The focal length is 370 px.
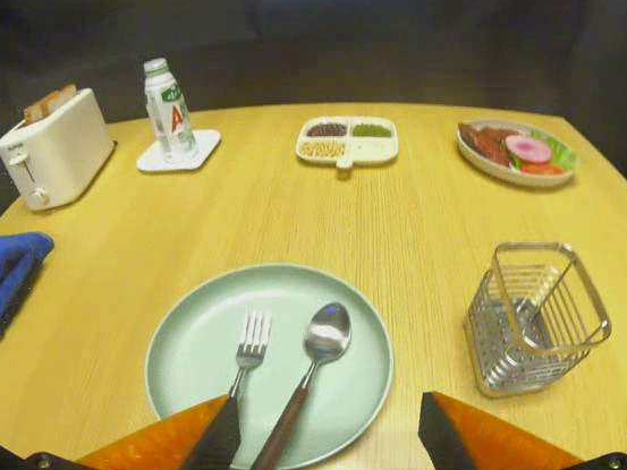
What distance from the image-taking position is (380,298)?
33.0 cm

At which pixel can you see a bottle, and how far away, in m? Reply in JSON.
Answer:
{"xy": [168, 112], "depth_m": 0.520}

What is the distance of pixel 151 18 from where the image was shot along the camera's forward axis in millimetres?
606

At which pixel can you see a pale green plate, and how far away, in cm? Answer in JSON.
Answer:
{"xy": [194, 365], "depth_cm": 28.3}

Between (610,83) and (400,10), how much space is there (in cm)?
48.4

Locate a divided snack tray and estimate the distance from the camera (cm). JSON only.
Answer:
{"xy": [346, 141], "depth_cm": 55.6}

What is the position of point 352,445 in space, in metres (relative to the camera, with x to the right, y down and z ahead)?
(0.026, 0.171, 0.223)

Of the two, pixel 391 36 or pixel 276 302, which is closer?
pixel 276 302

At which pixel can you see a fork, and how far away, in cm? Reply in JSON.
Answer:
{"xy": [250, 343], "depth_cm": 29.7}

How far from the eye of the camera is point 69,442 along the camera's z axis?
22.4cm

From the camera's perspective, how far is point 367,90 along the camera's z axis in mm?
696

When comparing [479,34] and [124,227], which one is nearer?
[124,227]

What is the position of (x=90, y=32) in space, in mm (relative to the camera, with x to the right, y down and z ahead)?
(-525, -556, 624)

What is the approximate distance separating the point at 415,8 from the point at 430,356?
0.661m

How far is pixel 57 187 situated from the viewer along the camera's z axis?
50.1 centimetres

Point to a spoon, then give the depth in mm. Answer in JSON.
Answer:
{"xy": [308, 375], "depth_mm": 265}

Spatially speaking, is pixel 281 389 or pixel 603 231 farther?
pixel 603 231

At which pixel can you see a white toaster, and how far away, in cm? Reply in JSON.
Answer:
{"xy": [58, 148], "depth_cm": 47.2}

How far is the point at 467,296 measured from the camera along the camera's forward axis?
31.9cm

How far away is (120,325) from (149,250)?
4.77 inches

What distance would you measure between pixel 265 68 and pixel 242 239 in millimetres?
480

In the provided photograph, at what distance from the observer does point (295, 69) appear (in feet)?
2.240

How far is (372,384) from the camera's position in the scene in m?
0.248
